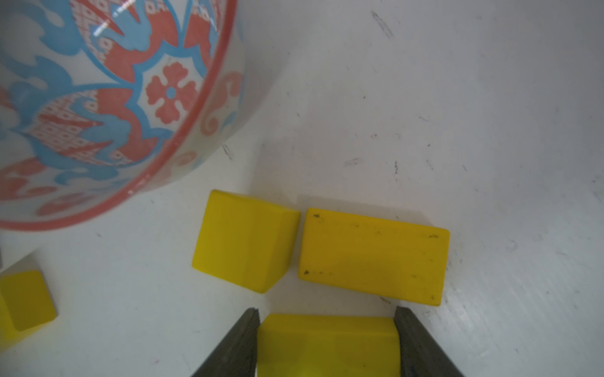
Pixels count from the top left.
Less than 0.1 m from the camera: is that where the yellow block located at (x=327, y=342) is? Write 1 for yes and 0 for no. Answer: 1
Less than 0.05 m from the camera: is that where the yellow brick located at (x=372, y=254) is? Write 1 for yes and 0 for no. Answer: 0
Less than 0.1 m from the camera: is that where the yellow cube located at (x=245, y=241) is? Write 1 for yes and 0 for no. Answer: 1
Less than 0.08 m from the camera: is that where the patterned bowl located at (x=98, y=97) is? Write 1 for yes and 0 for no. Answer: 0
Less than 0.07 m from the camera: is that where point (x=332, y=119) is? Write 1 for yes and 0 for no. Answer: 0
Less than 0.05 m from the camera: is that where point (x=472, y=241) is? Write 1 for yes and 0 for no. Answer: 0
Camera distance of point (x=154, y=120) (meters)? Answer: 0.106 m
what depth is point (x=474, y=51) at
(in meters) Answer: 0.096 m
